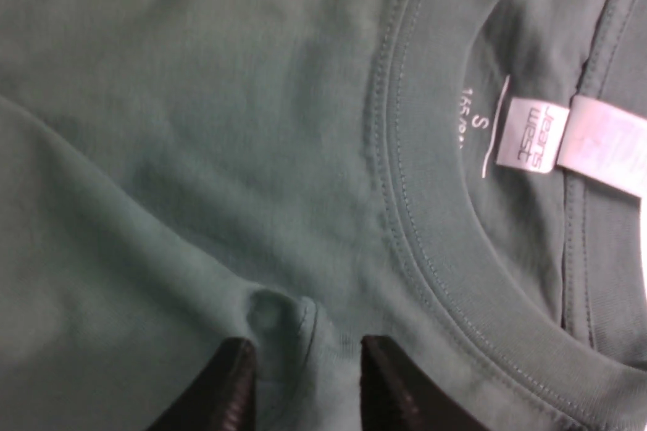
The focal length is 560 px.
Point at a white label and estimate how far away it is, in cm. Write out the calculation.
Pixel: (536, 119)
Edges: (524, 170), (541, 100)
Apparent span = sqrt((541 - 524)^2 + (170 - 100)^2) = 72 px
Actual span: about 2.1 cm
Depth = focal length * actual span / apparent span = 560 * 2.1 / 72 = 16.3 cm
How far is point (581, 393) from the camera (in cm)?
17.4
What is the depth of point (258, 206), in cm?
15.8
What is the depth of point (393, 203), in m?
0.164
